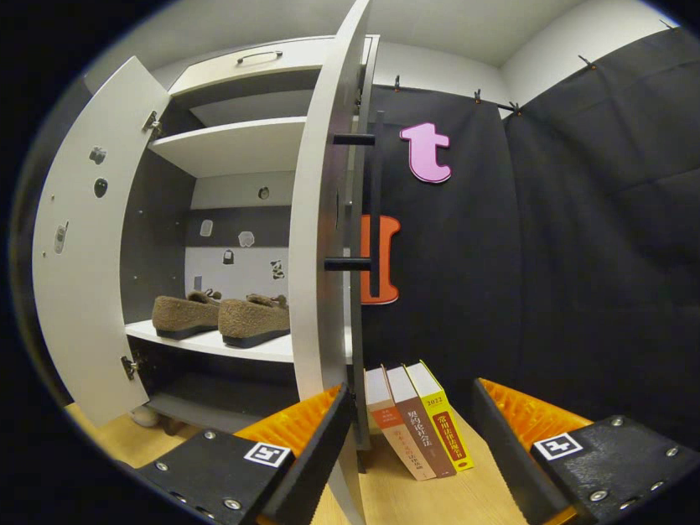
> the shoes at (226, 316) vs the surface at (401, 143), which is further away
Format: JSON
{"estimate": "surface at (401, 143)"}
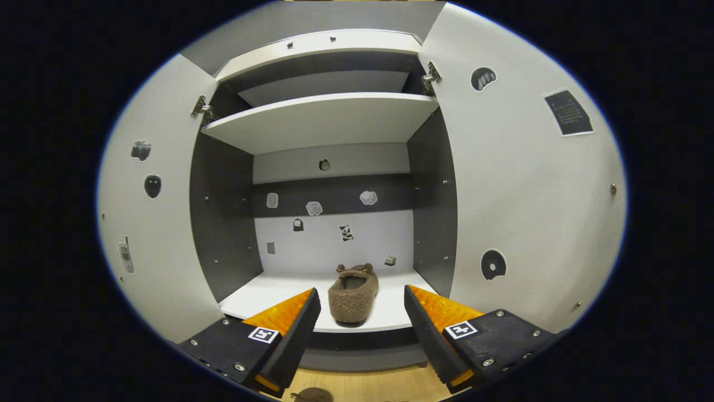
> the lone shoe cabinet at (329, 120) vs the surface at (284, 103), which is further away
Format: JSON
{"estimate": "lone shoe cabinet at (329, 120)"}
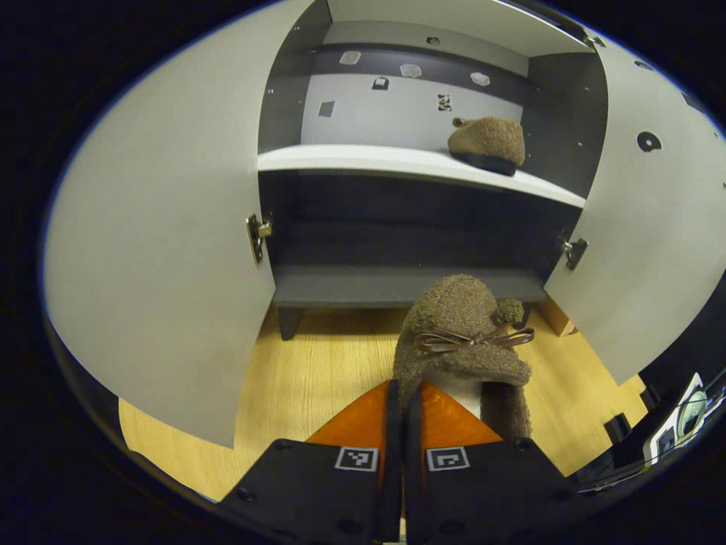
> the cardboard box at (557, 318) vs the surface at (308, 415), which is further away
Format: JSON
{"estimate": "cardboard box at (557, 318)"}
